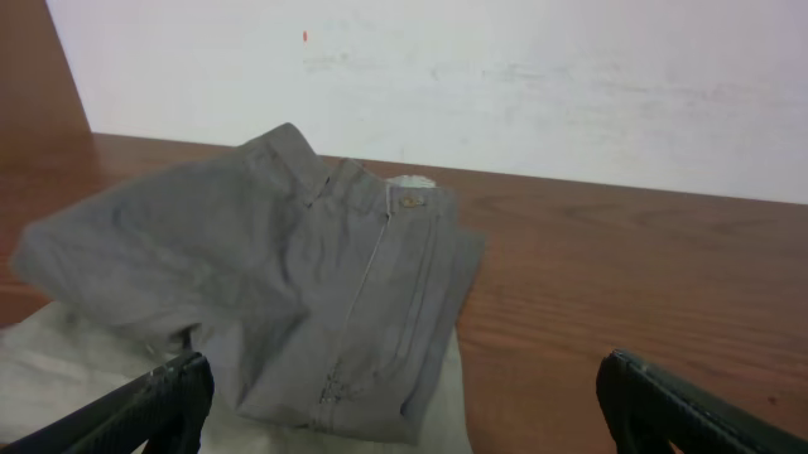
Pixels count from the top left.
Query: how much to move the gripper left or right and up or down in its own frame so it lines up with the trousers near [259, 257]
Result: It's 11.4 cm left and 8.7 cm down in the gripper's frame.
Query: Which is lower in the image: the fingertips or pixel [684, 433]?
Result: Pixel [684, 433] is lower in the image.
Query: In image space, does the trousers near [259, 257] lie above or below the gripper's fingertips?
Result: The trousers near [259, 257] appears above the gripper's fingertips in the image.
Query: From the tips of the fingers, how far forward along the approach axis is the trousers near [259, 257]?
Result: Approximately 20.2 cm.
